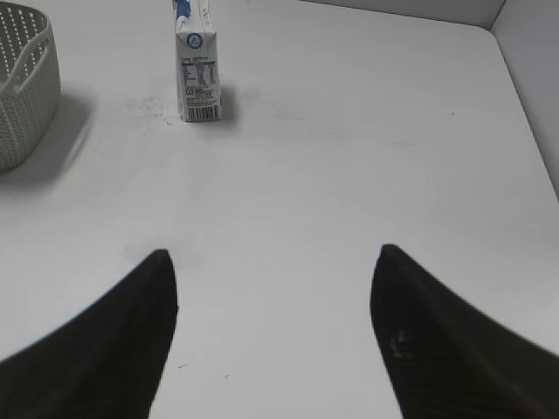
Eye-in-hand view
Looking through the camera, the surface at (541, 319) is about 332 millimeters away.
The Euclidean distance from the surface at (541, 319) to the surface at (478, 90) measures 306 millimeters.
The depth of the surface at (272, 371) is 293 millimeters.
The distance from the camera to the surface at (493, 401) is 62 millimeters.
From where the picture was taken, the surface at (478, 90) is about 534 millimeters away.
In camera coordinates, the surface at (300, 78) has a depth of 523 millimeters.
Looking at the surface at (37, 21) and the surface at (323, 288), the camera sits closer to the surface at (323, 288).
